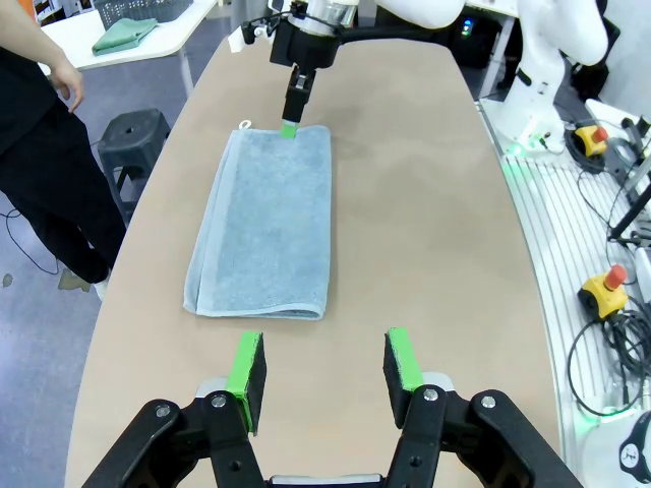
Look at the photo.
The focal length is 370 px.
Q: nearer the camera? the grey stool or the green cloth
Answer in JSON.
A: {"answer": "green cloth"}
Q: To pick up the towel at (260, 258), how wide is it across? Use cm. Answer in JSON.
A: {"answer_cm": 18.1}
